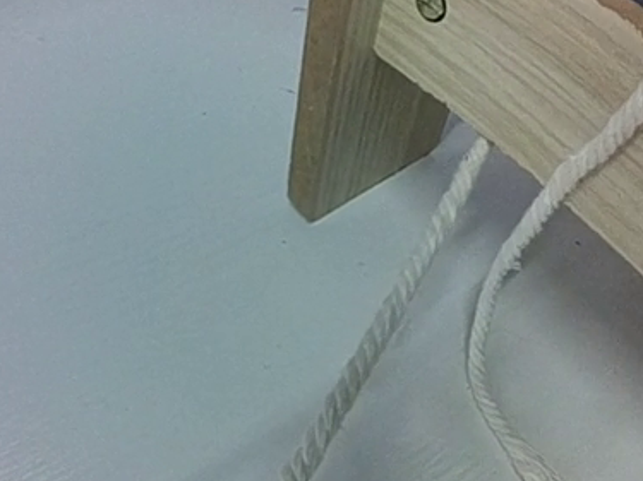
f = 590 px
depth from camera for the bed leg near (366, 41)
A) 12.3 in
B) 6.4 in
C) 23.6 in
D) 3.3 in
B) 6.4 in
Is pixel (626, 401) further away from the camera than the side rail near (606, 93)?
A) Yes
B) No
A) Yes
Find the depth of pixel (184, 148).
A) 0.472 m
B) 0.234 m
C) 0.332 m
B) 0.234 m
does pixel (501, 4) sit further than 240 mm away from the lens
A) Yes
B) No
B) No
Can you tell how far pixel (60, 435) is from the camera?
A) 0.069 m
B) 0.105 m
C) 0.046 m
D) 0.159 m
D) 0.159 m
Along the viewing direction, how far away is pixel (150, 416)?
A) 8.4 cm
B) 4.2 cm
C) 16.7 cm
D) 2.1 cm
C) 16.7 cm
